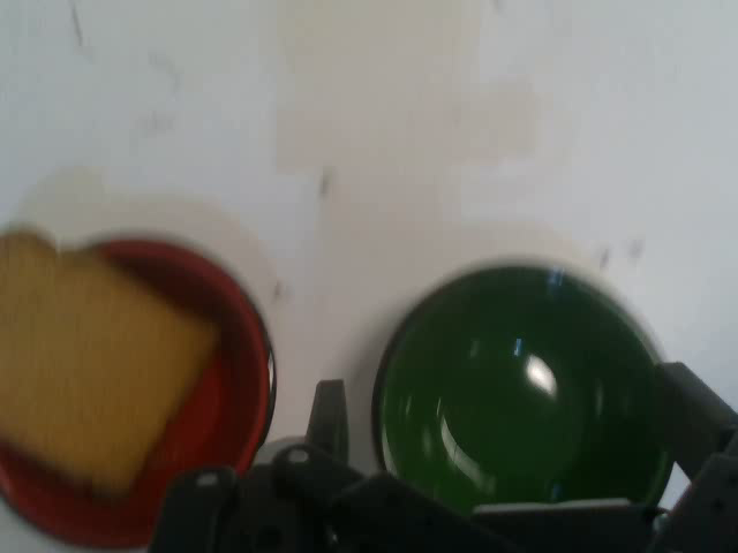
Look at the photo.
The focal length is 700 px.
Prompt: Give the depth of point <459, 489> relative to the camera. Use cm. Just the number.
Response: 38

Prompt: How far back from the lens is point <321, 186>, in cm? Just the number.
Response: 42

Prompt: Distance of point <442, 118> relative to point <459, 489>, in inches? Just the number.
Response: 9

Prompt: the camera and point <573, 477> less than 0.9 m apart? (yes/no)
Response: yes

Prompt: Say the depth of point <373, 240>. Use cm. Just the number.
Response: 41

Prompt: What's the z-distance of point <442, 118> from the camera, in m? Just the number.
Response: 0.42

